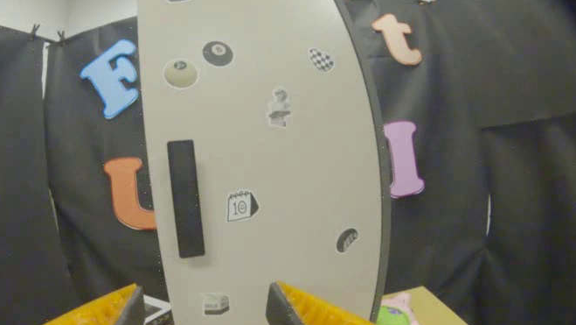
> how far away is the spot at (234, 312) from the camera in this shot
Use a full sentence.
From where the picture was taken, the spot at (234, 312) is about 337 mm away.
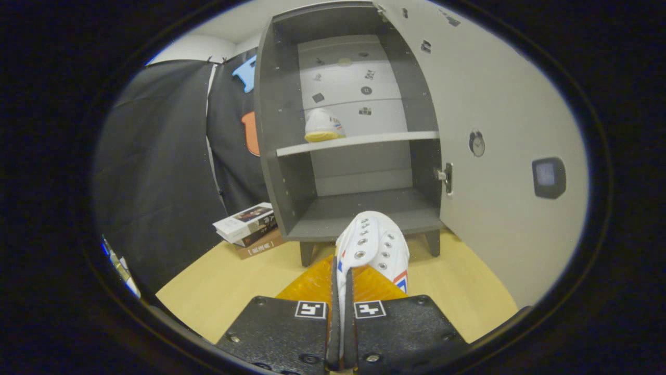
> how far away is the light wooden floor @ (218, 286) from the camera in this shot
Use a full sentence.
From where the picture was taken, the light wooden floor @ (218, 286) is about 283 mm away.
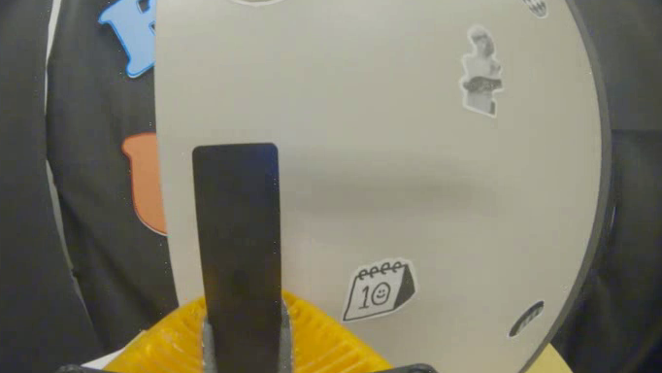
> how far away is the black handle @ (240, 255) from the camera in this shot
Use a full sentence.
From where the picture was taken, the black handle @ (240, 255) is about 113 mm away.
